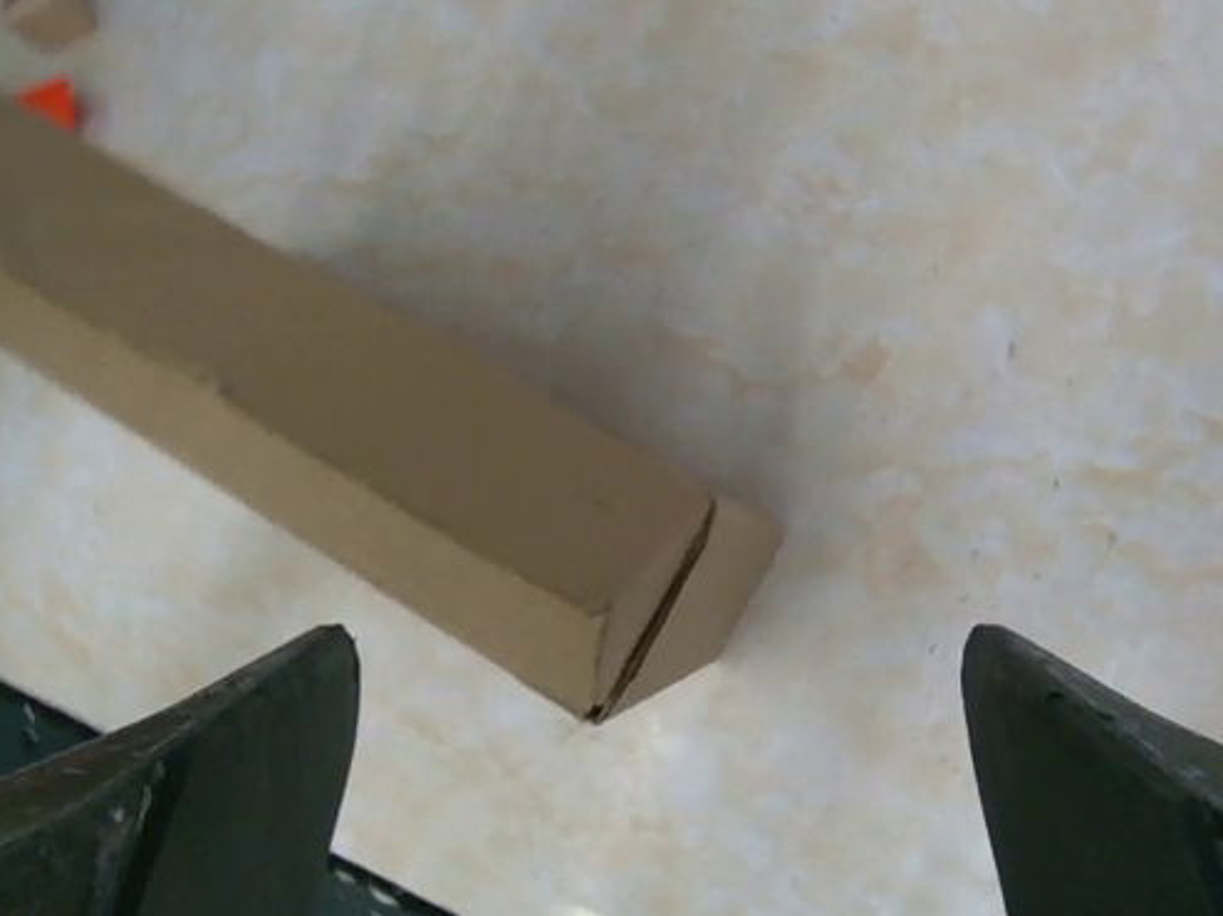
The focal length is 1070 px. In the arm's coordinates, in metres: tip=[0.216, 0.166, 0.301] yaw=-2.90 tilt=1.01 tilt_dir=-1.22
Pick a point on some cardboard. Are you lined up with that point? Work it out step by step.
Cardboard: at (501, 516)
Spot straight below the gripper: (800, 638)
Offset right in the image: about -0.048 m
Offset up in the image: about 0.025 m
Image right, in the arm's axes = (cos(yaw), sin(yaw)) = (cos(-2.90), sin(-2.90)) = (-0.971, -0.239)
Image up, in the arm's axes = (-sin(yaw), cos(yaw)) = (0.239, -0.971)
Move = offset right * image right + offset up * image up = -0.048 * (-0.971, -0.239) + 0.025 * (0.239, -0.971) = (0.053, -0.013) m
Target = tip + move = (0.216, 0.166) + (0.053, -0.013) = (0.269, 0.153) m
Distance to move = sqrt(0.053^2 + (-0.013)^2) = 0.055 m
Lined up (within 0.02 m)? 0.055 >= 0.02, so no
